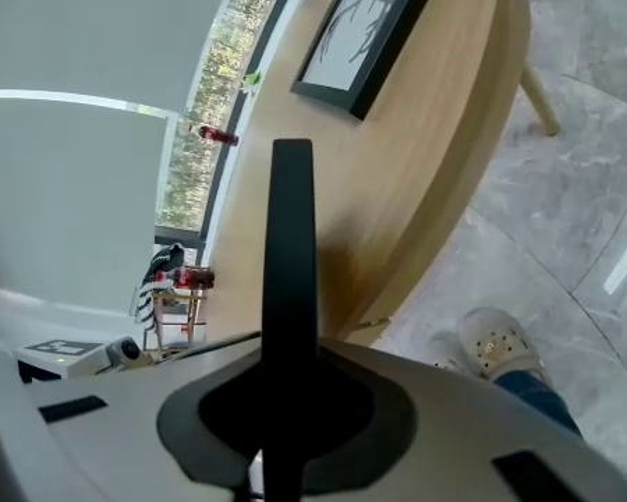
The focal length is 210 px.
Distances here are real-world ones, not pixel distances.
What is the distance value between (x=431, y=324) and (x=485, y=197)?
420 mm

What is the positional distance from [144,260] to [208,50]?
1.424 metres

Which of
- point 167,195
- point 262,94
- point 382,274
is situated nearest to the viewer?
point 382,274

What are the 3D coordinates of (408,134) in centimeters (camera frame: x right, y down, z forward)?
(5.9, -6.8, 11.0)

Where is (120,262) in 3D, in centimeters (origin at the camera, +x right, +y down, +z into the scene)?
(-140.7, 12.1, 118.8)

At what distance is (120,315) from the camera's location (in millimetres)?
1503

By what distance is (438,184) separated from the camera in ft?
0.342

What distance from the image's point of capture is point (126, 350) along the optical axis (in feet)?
0.406

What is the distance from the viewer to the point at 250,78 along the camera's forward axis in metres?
0.778

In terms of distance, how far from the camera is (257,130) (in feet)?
1.341

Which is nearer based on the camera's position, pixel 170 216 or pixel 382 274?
pixel 382 274

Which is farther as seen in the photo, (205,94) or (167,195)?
(167,195)

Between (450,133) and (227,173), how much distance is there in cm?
115.3

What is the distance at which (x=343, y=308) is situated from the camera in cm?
14.7

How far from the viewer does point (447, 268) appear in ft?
1.961

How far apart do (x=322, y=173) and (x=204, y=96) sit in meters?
1.241

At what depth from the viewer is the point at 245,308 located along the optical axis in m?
0.323

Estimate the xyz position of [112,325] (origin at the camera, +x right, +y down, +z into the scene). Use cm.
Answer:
(-182.1, 74.4, 140.5)

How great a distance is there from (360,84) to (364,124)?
0.098 ft

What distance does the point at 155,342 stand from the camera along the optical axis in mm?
1687

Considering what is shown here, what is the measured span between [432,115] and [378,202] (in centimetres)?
6.1

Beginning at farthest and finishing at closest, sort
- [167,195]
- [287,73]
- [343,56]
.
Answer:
[167,195] > [287,73] > [343,56]

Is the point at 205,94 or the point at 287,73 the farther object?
the point at 205,94
